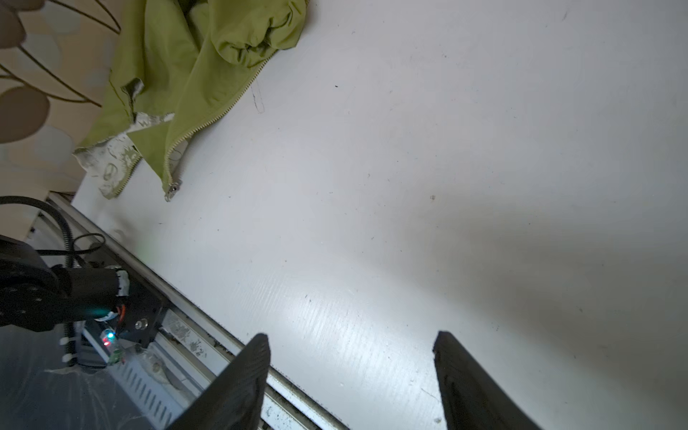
Input: Say the depth of the pale toothed zipper near 208,123. Report lengths in cm. Leave out the unit.
Output: 37
Input: Work out how far the pale toothed zipper near 208,123 is from point 230,344. Report lengths in cm. Leave out the unit.
Output: 30
Input: Distance of point 523,137 from the lens in cm? Leave out the unit.
Output: 23
Input: Say how far point 371,406 is from point 286,188. Report lengths in cm. Leave out the unit.
Output: 23
Input: By how much does the camera's distance to point 162,142 exceed its distance to point 565,177 in cm? Leave out the unit.
Output: 19
Input: How far is point 294,131 from where the picture was taken in cm? Leave out the unit.
Output: 32
Input: Report the depth value at point 371,406. Report lengths in cm. Leave out the unit.
Output: 22
Input: What's the z-distance of point 230,344 from the camera in cm? Leave out the unit.
Output: 28
